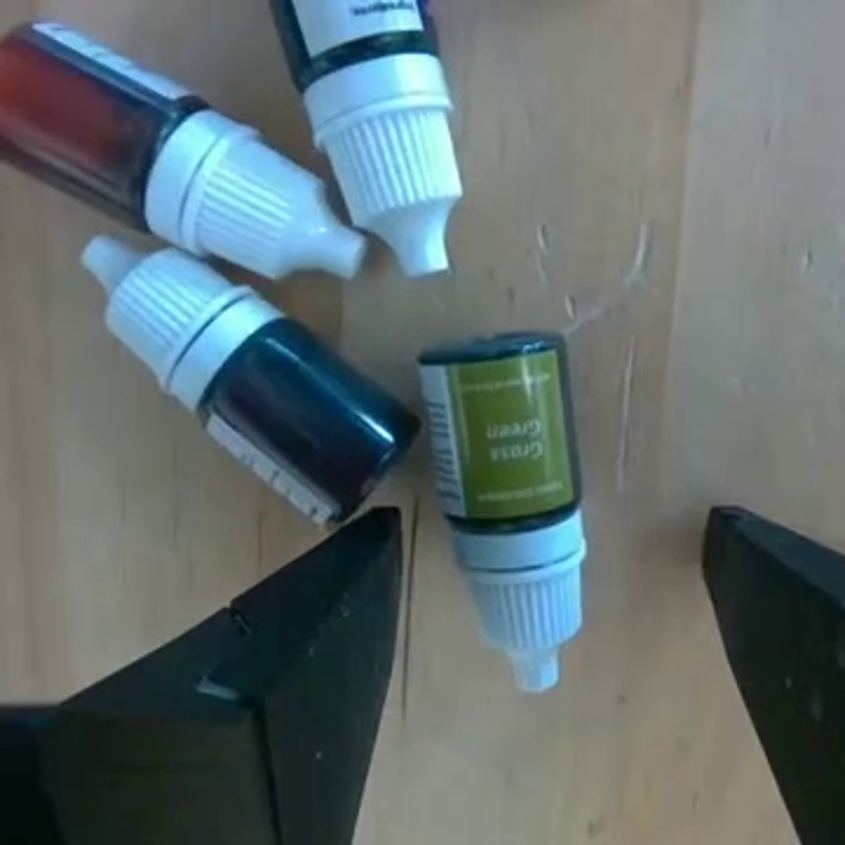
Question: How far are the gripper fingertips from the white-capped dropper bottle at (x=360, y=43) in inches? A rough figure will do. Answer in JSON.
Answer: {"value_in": 3}

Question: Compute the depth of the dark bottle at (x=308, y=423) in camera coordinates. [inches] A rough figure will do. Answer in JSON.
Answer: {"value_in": 4}

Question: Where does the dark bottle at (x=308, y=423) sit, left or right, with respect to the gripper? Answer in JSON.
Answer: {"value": "left"}

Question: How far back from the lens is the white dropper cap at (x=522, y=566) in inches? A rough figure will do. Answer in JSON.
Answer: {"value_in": 4}

